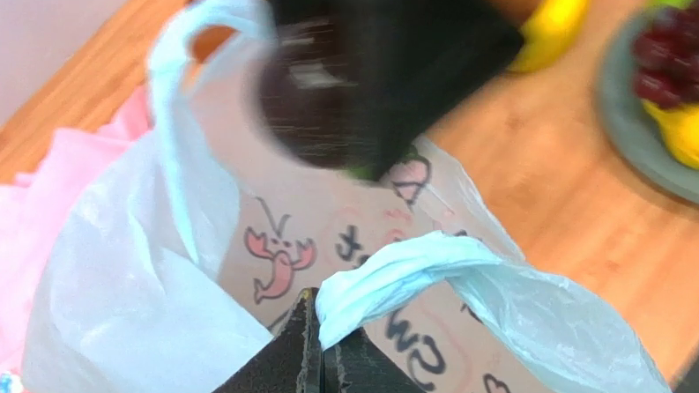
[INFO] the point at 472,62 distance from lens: 20cm
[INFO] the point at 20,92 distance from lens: 68cm
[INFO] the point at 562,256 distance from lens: 43cm
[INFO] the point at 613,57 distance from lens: 48cm
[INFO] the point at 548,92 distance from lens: 50cm
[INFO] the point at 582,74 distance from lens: 50cm
